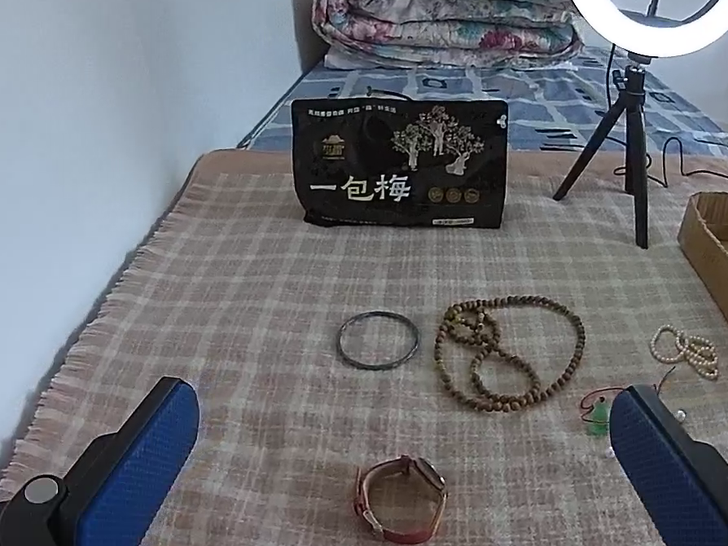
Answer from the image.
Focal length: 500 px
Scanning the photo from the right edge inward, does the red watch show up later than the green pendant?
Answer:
yes
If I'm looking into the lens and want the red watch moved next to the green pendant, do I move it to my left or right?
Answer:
left
